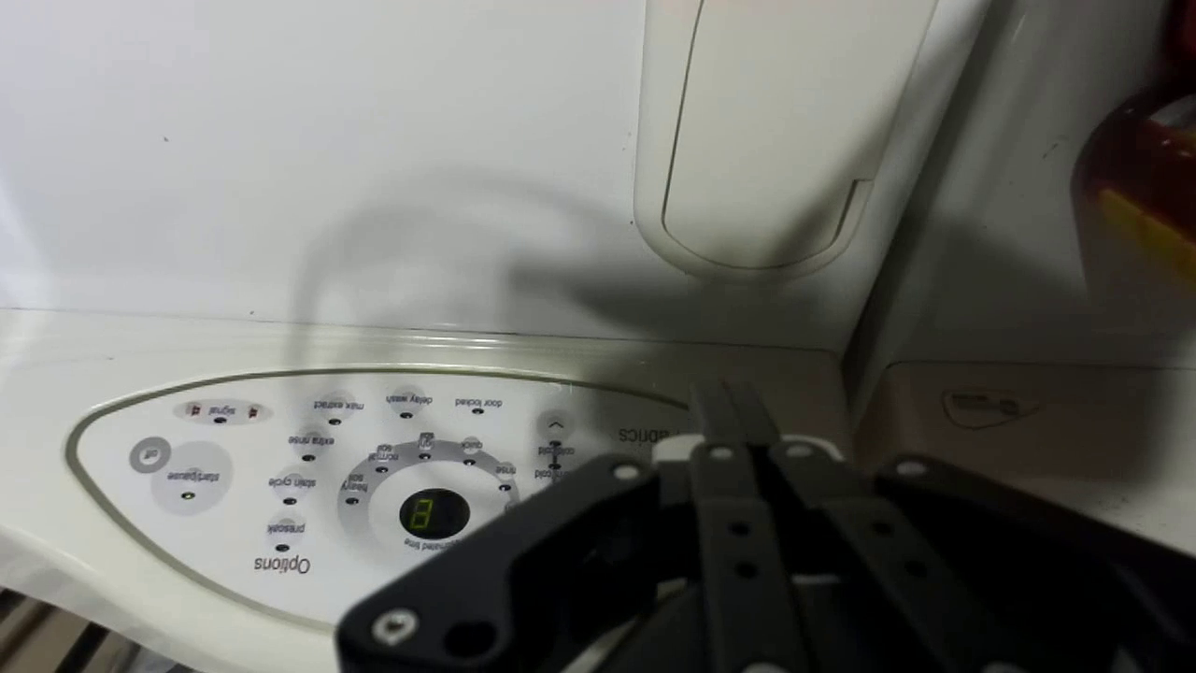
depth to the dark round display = 14 inches
